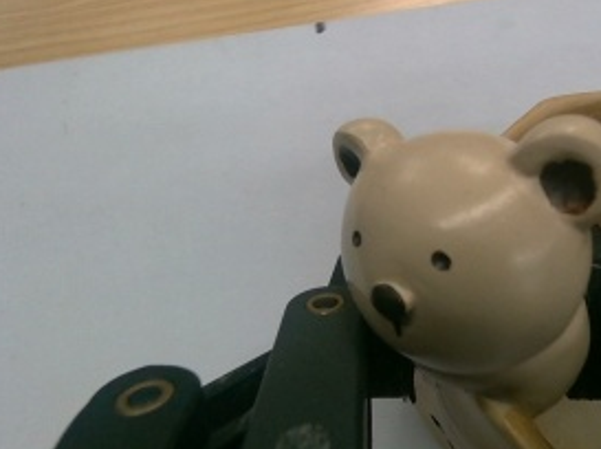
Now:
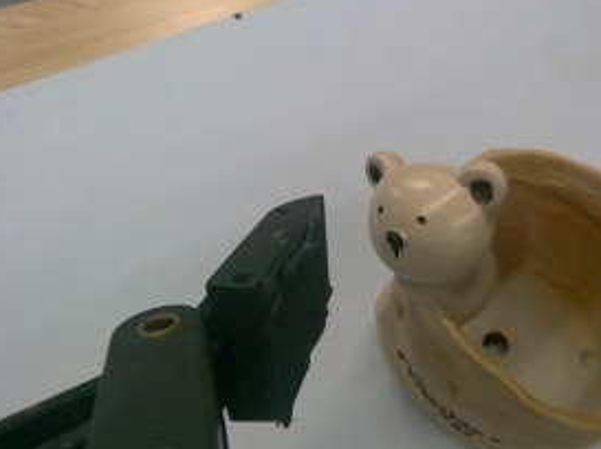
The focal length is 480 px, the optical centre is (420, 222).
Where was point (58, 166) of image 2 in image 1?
[565, 92]
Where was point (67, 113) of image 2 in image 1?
[564, 34]
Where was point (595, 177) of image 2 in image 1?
moved
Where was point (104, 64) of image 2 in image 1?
out of view
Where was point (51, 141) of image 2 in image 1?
[553, 63]
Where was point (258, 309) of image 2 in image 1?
on the gripper
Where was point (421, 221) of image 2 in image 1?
moved
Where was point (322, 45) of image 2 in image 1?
out of view
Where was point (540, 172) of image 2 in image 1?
moved
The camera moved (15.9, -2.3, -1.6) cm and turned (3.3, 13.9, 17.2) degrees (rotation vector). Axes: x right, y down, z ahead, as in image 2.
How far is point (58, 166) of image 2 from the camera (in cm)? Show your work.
Same point in image 1: (565, 92)
Lens distortion: small
With the camera's turn undone = (565, 92) rotated by (-3.3, -13.9, -17.2) degrees = (407, 106)
Shift in x = 407 - 58 = 349 px
Pixels from centre = 407 - 420 = -13 px
Depth = (focal length * move right - pixels from centre * move ahead) / shift = (480 * 15.9 - (-13) * (-1.6)) / 349 = (7632 - 20.8) / 349 = 7611.2 / 349 = 21.8 cm
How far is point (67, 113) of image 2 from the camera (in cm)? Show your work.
Same point in image 1: (564, 34)
Lens distortion: small
With the camera's turn undone = (564, 34) rotated by (-3.3, -13.9, -17.2) degrees = (389, 54)
Shift in x = 389 - 67 = 322 px
Pixels from centre = 389 - 420 = -31 px
Depth = (focal length * move right - pixels from centre * move ahead) / shift = (480 * 15.9 - (-31) * (-1.6)) / 322 = (7632 - 49.6) / 322 = 7582.4 / 322 = 23.5 cm
